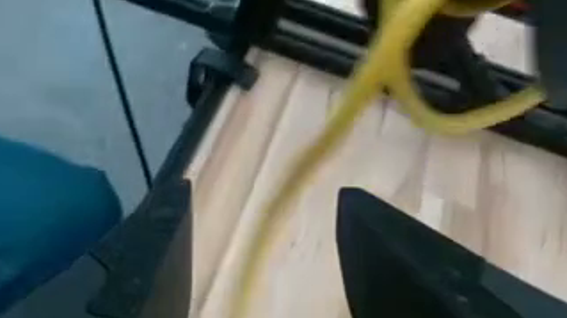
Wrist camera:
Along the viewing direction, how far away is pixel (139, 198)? 1302 millimetres.
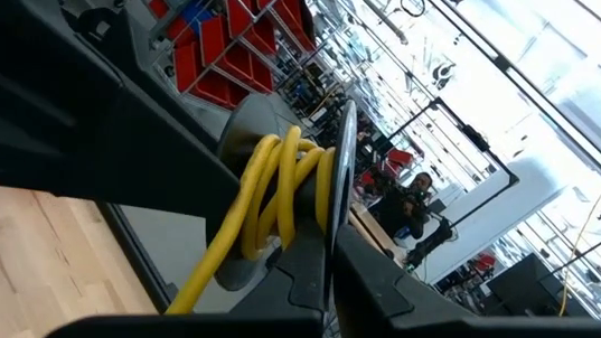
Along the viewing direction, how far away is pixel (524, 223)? 3337 millimetres.
